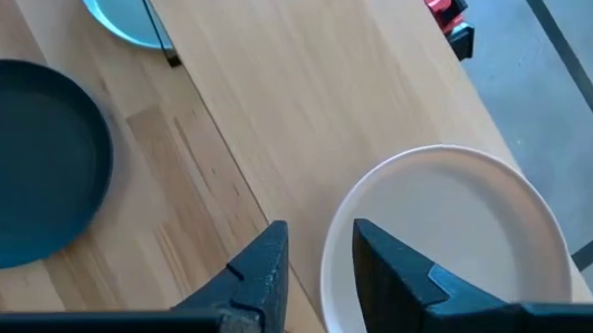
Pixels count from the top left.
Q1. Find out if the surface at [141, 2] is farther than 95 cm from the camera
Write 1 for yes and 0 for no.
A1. 0

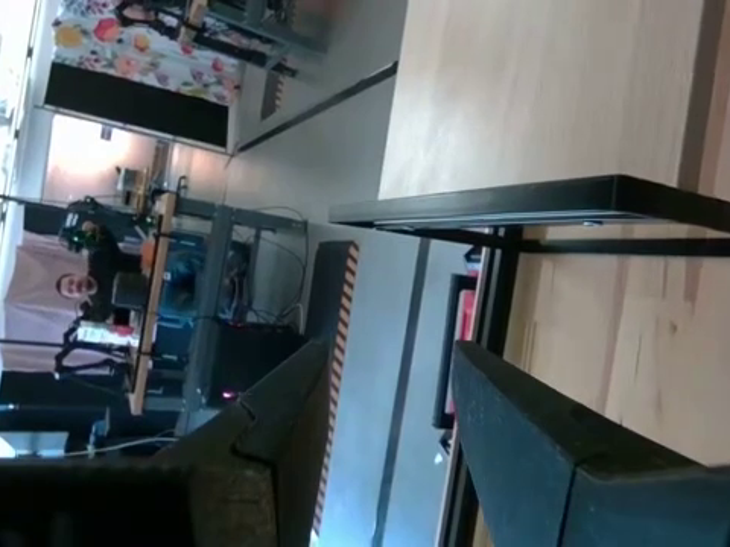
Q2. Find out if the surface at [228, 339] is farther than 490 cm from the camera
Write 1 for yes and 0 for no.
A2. 0

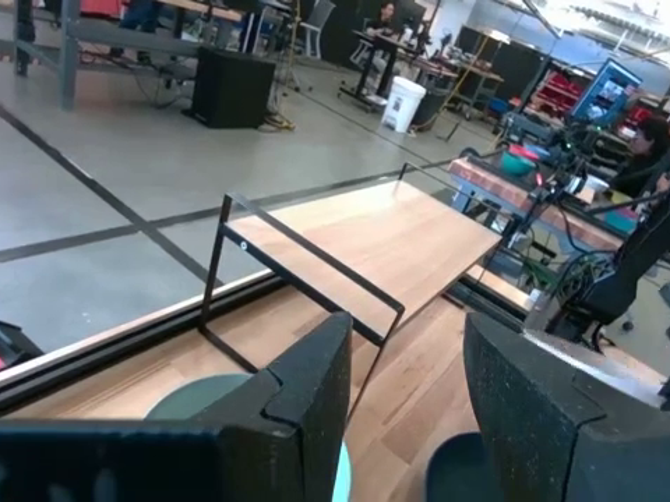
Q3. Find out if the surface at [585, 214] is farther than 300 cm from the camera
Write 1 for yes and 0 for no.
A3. 0

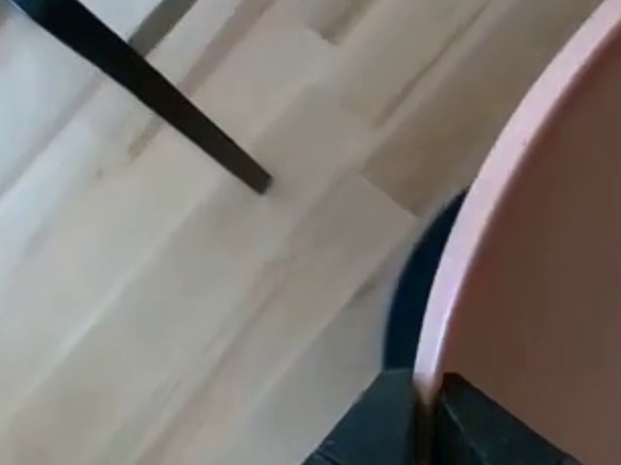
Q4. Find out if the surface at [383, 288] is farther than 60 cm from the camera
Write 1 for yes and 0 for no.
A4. 0

